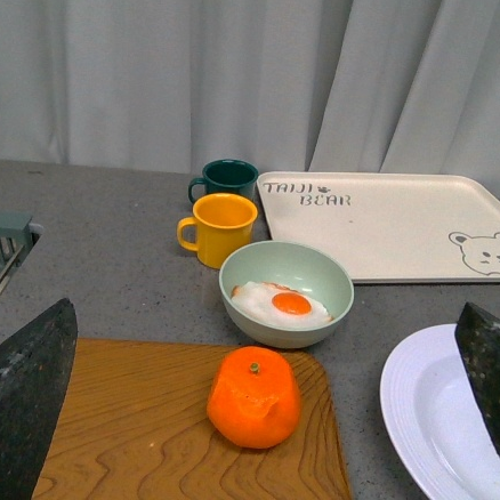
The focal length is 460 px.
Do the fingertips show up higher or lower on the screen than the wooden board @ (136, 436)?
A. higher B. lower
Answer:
A.
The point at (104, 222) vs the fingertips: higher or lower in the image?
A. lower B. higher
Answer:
B.
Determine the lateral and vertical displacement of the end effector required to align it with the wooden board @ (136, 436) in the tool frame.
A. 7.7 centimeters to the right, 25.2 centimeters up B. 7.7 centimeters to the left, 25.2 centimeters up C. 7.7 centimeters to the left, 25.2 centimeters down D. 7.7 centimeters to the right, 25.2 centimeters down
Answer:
C.
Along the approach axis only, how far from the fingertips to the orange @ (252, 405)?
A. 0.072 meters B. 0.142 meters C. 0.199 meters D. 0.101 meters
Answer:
B.
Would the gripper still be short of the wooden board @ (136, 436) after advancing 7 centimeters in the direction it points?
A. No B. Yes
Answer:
B.
